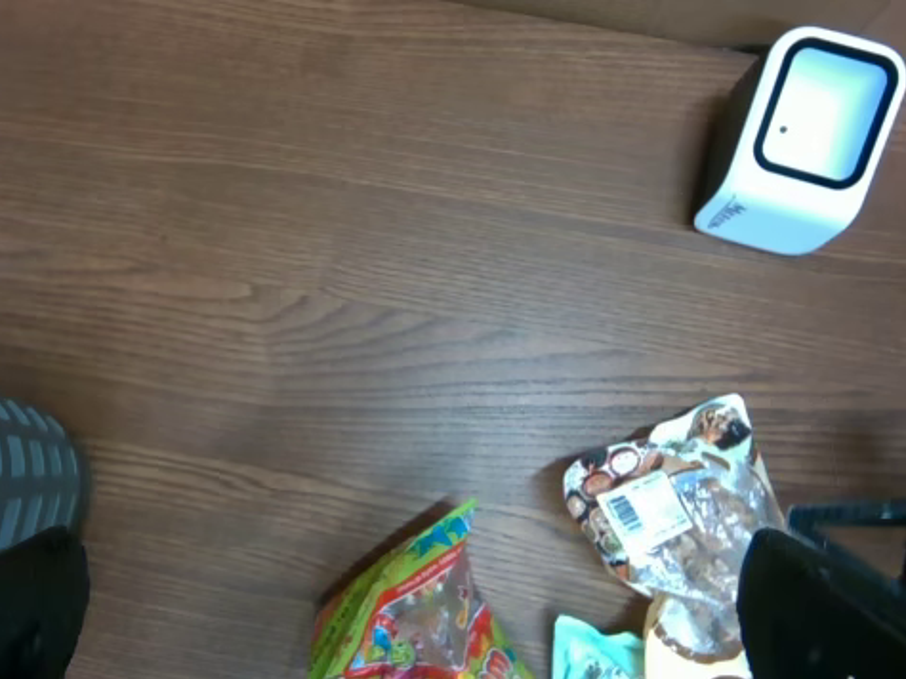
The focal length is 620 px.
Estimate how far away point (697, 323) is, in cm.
44.5
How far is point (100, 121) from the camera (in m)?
0.463
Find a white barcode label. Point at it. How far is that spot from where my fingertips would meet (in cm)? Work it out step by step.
Where the fingertips would meet: at (398, 564), depth ≈ 9.5 cm
White barcode label: at (645, 514), depth ≈ 38.5 cm
Ahead = object depth − fingertip depth = 38.5 − 9.5 = 29.0 cm
Right of the fingertips ≈ 15.1 cm
Down from the fingertips ≈ 7.1 cm
Total distance = √(ahead² + right² + down²) = √(29.0² + 15.1² + 7.1²) = 33.5 cm
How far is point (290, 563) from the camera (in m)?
0.407
